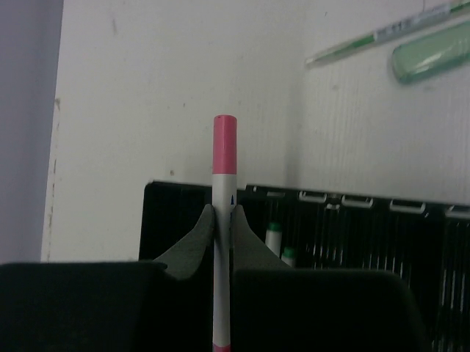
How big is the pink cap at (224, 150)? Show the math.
Real size ≈ 3.0 cm
Edge pixels: (224, 114), (224, 174)
Apparent size = 174 − 114 = 60 px
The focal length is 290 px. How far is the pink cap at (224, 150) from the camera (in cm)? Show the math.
Depth = focal length × real size / apparent size = 290 × 3.0 / 60 = 14.5 cm
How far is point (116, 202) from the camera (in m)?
0.324
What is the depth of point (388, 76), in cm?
21.5
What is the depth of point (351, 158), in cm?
22.2
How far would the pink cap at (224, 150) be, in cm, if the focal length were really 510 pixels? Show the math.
Depth = focal length × real size / apparent size = 510 × 3.0 / 60 = 25.5 cm
